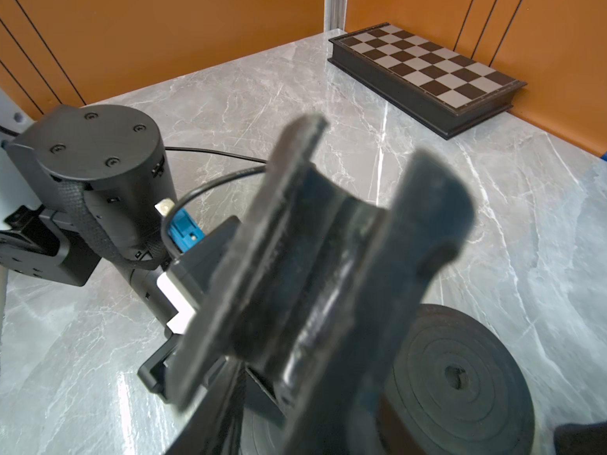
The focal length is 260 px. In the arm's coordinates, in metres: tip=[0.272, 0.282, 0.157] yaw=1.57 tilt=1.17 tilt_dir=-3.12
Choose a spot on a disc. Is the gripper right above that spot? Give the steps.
Disc: at (456, 389)
Going straight down, the gripper lands at: (302, 414)
Gap right in the image ≈ 0.112 m
Gap up in the image ≈ 0.013 m
Image right, in the arm's axes = (cos(yaw), sin(yaw)) = (cos(1.57), sin(1.57)) = (0.001, 1.000)
Image up, in the arm's axes = (-sin(yaw), cos(yaw)) = (-1.000, 0.001)
Move = gap right × image right + gap up × image up = 0.112 × (0.001, 1.000) + 0.013 × (-1.000, 0.001) = (-0.013, 0.112) m
New position = tip + move = (0.272, 0.282) + (-0.013, 0.112) = (0.259, 0.394) m
Distance to move = √((-0.013)² + 0.112²) = 0.113 m
Lined up (within 0.02 m)? 0.113 ≥ 0.02, so no
